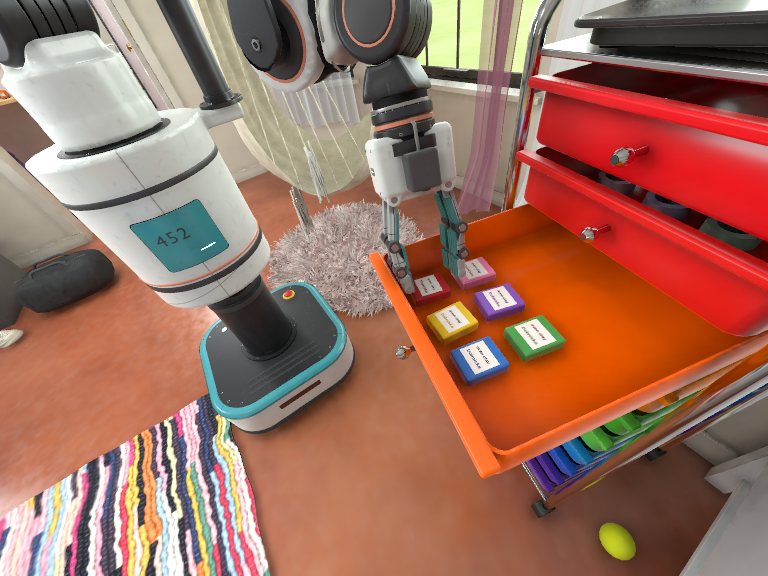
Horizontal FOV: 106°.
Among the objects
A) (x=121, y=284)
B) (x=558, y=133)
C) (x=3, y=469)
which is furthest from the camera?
(x=121, y=284)

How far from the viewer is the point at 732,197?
0.681ft

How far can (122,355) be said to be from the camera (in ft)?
4.39

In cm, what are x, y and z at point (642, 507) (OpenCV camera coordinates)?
(63.9, 54.3, 72.1)

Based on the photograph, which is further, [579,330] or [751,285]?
[579,330]

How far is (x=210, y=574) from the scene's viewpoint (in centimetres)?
75.3

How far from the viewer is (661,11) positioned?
0.23 metres

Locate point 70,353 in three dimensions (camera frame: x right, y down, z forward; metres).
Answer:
(-1.502, 0.314, 1.397)

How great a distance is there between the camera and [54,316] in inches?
63.66

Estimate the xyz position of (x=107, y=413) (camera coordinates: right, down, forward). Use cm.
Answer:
(-107.9, 49.0, 113.7)

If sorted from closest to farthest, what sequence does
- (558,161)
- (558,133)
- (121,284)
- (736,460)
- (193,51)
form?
(558,133), (558,161), (193,51), (736,460), (121,284)

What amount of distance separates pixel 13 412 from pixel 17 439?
0.562 ft

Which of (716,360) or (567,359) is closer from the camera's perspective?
(716,360)

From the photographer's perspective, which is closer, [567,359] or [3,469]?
[567,359]

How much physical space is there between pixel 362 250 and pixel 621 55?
1.37 m

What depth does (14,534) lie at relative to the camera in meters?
0.89

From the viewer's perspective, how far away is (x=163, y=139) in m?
0.49

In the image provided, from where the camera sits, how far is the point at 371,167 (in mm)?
319

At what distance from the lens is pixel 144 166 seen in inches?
19.03

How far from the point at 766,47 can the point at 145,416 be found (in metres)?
1.61

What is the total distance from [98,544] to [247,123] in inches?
58.30

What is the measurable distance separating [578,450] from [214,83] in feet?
3.10

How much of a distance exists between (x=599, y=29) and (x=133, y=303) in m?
2.07
